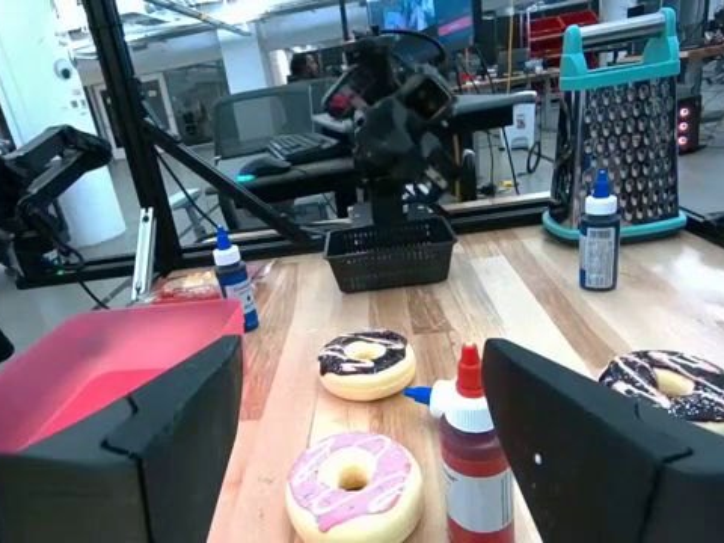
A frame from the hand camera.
1. Which sideways direction should the gripper take to line up with the red bottle at pixel column 477, row 469?
Right.
2. Which way must the red bottle at pixel column 477, row 469 move to reach the small bottle at pixel column 230, row 264, left or right?
Left.
3. To land on the small bottle at pixel column 230, row 264, should the red bottle at pixel column 477, row 469 move up or down on screen?
Up.
4. versus the small bottle at pixel column 230, row 264, is the red bottle at pixel column 477, row 469 farther or closer in camera depth?
Closer.
